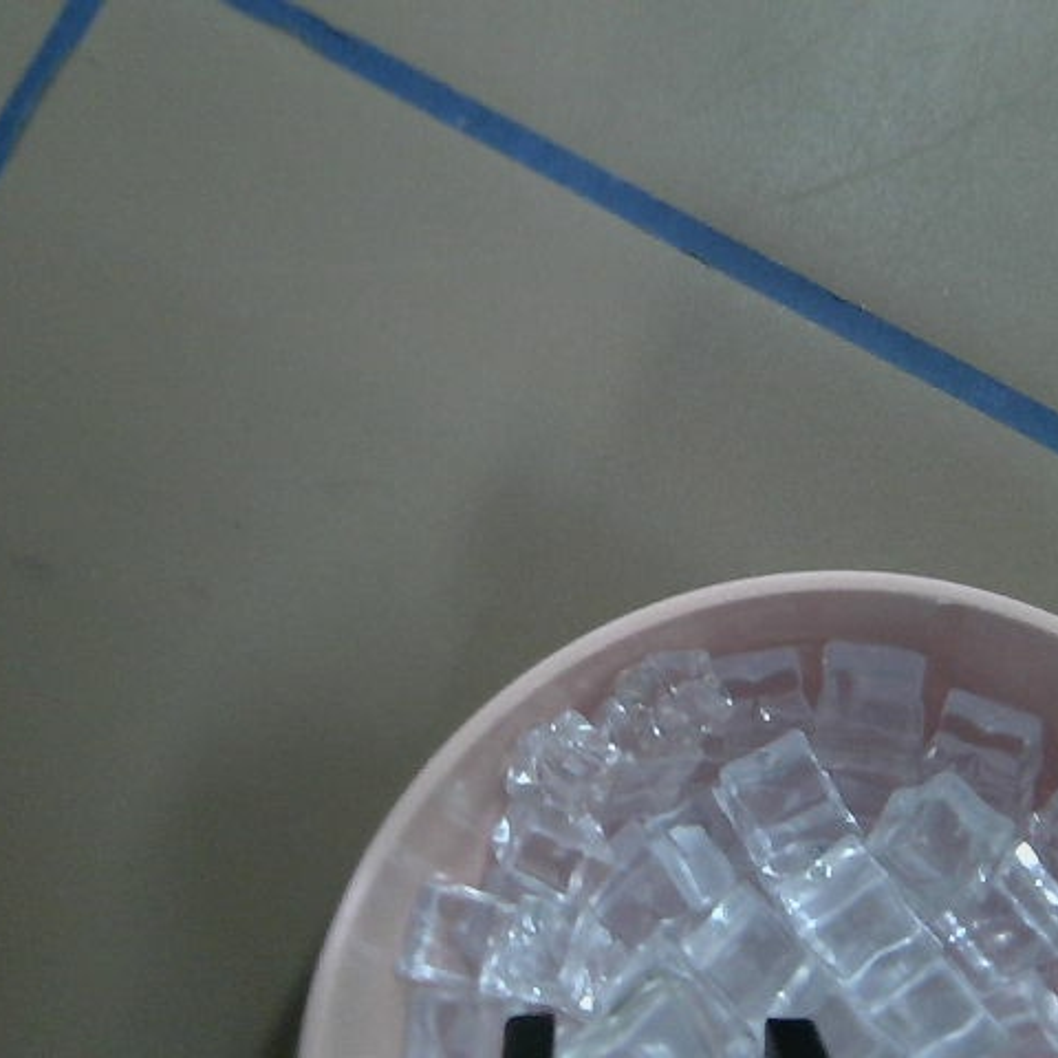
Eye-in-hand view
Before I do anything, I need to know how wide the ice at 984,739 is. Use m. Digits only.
0.025
